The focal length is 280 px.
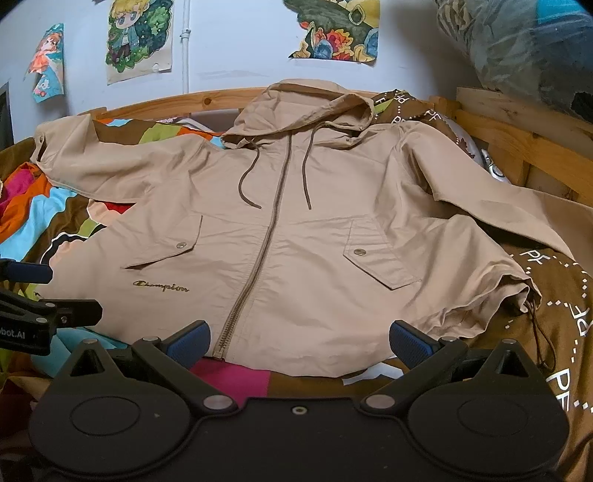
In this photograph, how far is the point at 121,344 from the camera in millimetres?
214

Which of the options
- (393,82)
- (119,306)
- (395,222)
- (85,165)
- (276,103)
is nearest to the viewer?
(119,306)

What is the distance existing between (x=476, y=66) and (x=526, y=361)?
61.6 centimetres

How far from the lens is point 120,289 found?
10.76 inches

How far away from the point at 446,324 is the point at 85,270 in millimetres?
412

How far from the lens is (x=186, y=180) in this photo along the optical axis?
47.9 cm

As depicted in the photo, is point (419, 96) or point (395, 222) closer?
point (395, 222)

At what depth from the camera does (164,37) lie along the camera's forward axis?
0.551m

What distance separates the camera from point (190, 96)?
0.619 metres

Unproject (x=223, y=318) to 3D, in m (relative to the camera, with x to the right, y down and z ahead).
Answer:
(-0.070, 0.056, 0.238)

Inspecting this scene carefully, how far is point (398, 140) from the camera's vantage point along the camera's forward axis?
18.65 inches

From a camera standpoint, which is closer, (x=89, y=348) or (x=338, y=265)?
(x=89, y=348)

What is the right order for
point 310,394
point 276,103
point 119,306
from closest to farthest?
point 310,394 → point 119,306 → point 276,103

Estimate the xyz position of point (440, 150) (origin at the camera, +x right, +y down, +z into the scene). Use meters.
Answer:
(0.232, -0.175, 0.394)

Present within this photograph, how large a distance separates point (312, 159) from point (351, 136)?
11.2cm

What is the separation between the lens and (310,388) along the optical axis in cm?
18.4

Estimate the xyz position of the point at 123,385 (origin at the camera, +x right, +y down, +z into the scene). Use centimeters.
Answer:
(-4.5, 3.3, 5.4)

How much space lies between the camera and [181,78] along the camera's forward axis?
63.8 centimetres

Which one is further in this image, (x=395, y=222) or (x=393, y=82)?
(x=393, y=82)

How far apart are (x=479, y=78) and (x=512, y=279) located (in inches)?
22.09

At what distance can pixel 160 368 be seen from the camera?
6.6 cm

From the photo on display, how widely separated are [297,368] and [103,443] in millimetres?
180

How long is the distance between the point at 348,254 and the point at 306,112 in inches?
15.30
